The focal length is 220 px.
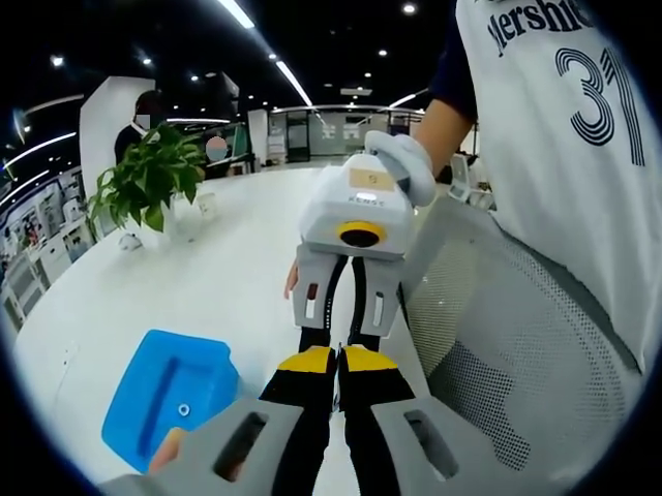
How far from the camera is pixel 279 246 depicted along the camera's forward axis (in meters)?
0.471

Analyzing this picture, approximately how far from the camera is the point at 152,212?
1.303ft

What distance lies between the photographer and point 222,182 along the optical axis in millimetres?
1326

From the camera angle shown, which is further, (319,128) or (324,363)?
(319,128)

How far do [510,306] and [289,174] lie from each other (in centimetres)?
138.8

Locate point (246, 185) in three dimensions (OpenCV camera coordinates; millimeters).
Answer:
(-499, -364, 1133)

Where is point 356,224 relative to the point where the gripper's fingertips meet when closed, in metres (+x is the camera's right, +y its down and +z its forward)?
(0.009, -0.072, 0.005)

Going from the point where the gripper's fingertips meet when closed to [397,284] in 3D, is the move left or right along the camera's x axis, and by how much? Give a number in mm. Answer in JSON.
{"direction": "right", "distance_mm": 45}

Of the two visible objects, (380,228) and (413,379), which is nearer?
(380,228)

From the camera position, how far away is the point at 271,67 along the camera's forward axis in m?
3.020

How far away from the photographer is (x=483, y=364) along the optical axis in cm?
18.5

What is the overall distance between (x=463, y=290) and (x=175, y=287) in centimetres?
47.9

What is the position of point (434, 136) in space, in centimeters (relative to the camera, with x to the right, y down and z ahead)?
(13.6, -15.2, 24.5)

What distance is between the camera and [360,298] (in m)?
0.164

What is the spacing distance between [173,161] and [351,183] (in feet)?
1.760

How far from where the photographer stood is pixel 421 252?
1.042ft

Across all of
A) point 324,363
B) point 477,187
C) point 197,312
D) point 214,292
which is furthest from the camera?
point 477,187

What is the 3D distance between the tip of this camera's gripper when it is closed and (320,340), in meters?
0.040

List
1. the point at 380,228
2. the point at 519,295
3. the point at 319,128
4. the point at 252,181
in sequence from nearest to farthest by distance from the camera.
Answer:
the point at 380,228, the point at 519,295, the point at 252,181, the point at 319,128

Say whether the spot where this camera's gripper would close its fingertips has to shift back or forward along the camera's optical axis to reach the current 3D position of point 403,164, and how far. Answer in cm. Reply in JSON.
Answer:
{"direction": "forward", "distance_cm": 2.0}

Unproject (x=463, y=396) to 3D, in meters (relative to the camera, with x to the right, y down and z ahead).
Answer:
(0.154, 0.175, 0.181)

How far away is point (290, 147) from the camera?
5520 millimetres

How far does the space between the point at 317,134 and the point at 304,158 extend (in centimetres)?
75.9

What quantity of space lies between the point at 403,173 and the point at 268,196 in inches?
31.81

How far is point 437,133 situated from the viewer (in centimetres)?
24.4

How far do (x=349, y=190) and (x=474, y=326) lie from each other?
0.736ft
